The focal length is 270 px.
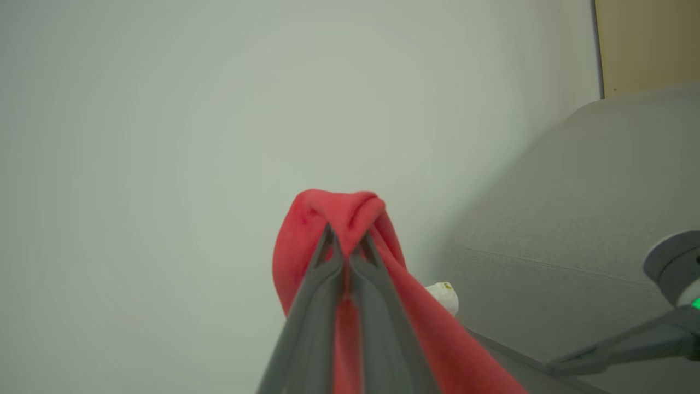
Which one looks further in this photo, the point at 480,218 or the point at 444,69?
the point at 444,69

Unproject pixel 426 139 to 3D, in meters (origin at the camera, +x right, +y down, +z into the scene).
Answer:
(0.198, -0.131, 0.681)

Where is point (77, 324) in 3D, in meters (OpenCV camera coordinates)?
(-0.370, 0.181, 0.339)

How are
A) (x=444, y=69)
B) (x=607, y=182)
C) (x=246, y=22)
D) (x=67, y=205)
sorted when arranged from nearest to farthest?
(x=67, y=205) → (x=246, y=22) → (x=607, y=182) → (x=444, y=69)

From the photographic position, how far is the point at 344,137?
55.2cm

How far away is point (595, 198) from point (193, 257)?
71.3 cm

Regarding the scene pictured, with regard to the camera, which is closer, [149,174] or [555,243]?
[149,174]

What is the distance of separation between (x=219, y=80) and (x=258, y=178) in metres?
0.167

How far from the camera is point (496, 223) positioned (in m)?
0.555

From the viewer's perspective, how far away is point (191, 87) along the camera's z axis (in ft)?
1.302

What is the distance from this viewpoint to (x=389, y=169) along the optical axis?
620 millimetres

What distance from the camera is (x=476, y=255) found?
51.9 centimetres

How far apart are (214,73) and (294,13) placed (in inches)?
7.32

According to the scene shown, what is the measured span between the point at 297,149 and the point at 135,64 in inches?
10.46

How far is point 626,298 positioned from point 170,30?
2.413 feet

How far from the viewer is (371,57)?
0.570 metres

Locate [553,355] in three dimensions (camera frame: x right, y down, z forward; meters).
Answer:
(0.340, 0.274, 0.426)

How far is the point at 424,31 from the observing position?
64.9 cm

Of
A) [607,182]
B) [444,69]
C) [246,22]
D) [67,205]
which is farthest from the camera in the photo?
[444,69]

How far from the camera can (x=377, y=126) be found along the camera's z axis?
595 millimetres

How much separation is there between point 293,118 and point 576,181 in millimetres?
606

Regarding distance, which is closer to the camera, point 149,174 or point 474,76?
point 149,174

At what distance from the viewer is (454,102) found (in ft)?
2.385
